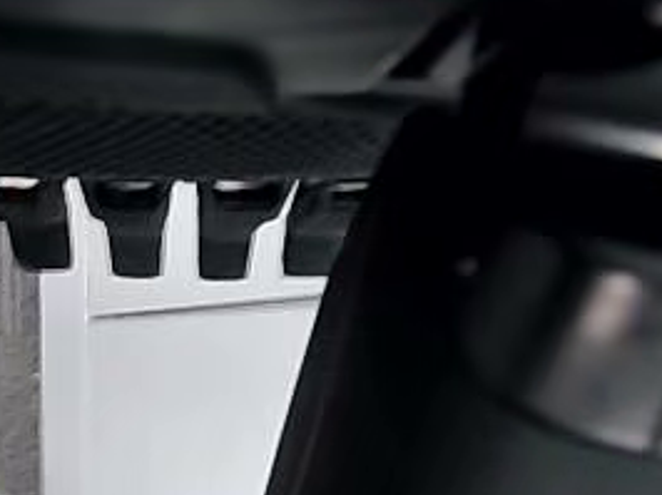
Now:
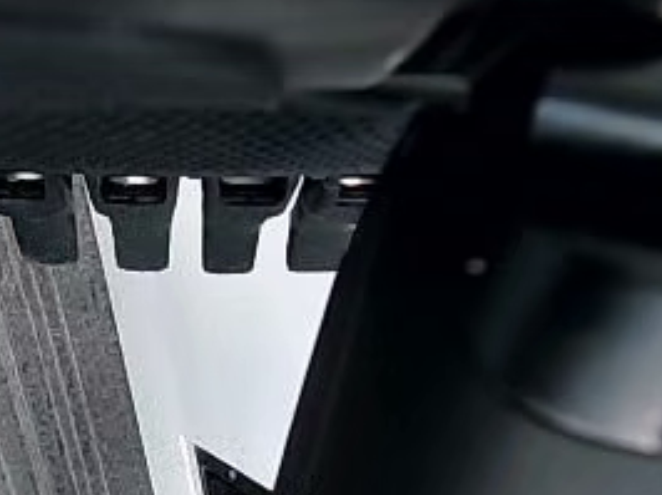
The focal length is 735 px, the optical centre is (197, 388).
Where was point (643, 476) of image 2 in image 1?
on the gripper
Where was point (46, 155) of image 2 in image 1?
on the gripper
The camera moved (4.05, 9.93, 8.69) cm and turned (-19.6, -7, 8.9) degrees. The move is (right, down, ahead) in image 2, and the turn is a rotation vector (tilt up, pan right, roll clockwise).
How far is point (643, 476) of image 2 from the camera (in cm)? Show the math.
In image 1: it moves with the camera, so can't triangulate
Depth by eye ≈ 4.3 cm
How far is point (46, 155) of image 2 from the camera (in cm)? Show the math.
In image 1: it moves with the camera, so can't triangulate
Depth by eye ≈ 8.5 cm
